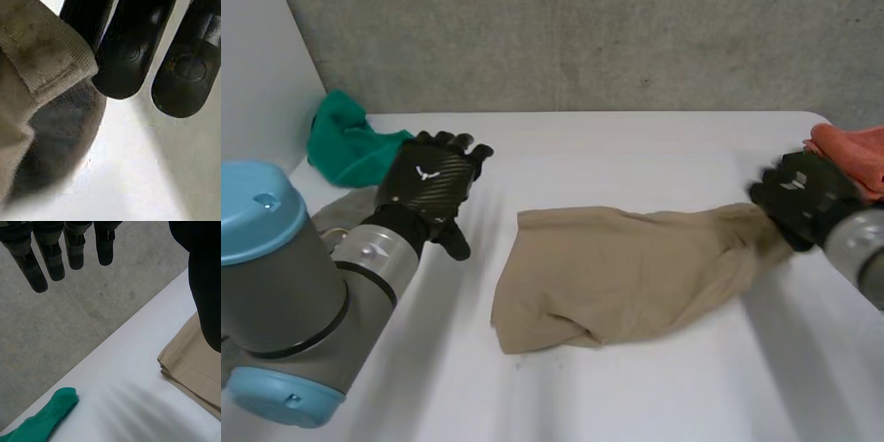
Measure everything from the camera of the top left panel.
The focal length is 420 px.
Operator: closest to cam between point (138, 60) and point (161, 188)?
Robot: Point (138, 60), it seems.
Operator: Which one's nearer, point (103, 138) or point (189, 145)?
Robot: Point (103, 138) is closest.
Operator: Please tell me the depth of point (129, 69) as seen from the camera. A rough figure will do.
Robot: The depth is 13 centimeters.
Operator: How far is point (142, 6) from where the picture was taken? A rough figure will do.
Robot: Looks like 12 centimeters.
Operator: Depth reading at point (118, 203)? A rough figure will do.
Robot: Point (118, 203) sits about 47 centimeters away.
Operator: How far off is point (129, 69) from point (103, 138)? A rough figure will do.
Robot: About 38 centimeters apart.
